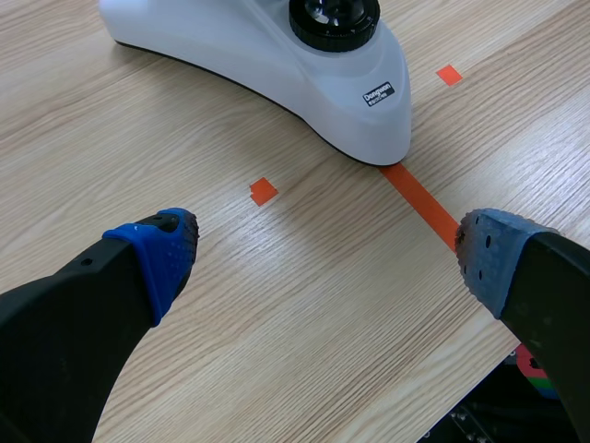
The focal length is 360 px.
The range from the camera to pixel x=541, y=193 is 29.9 cm.
Pixel x=305, y=278 and pixel x=465, y=293 sit about 11.9 cm from each other.
In this image, the depth of pixel x=305, y=278 is roughly 26.9 cm.
Between pixel x=408, y=336 and pixel x=523, y=34, the one lying at greater depth is pixel x=523, y=34.
The straight-line distance between pixel x=22, y=202 and pixel x=408, y=336 is 31.3 cm.
Straight-line distance, pixel x=203, y=291 to pixel x=523, y=34: 40.0 cm.
The distance between the lens and pixel x=203, y=291 is 26.3 cm.
